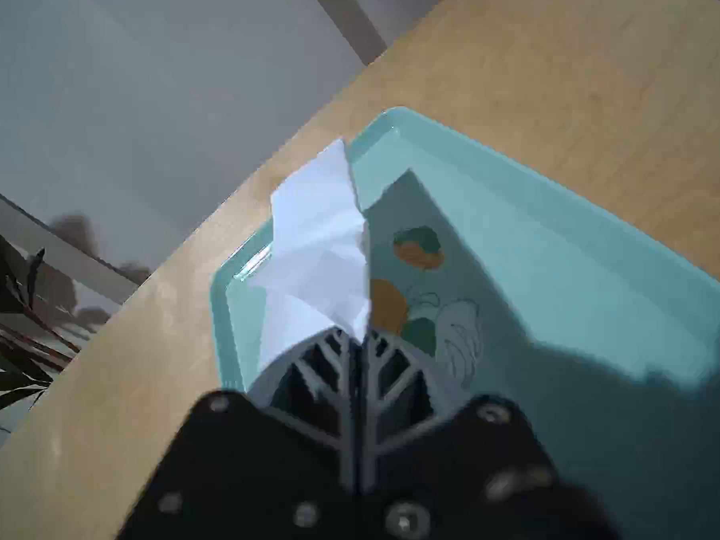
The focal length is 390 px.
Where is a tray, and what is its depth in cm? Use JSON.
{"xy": [661, 393], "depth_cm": 13.2}
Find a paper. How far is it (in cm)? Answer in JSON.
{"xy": [313, 277], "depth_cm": 15.3}
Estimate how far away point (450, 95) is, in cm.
32.7
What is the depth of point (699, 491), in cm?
10.3
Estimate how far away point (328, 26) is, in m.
1.253
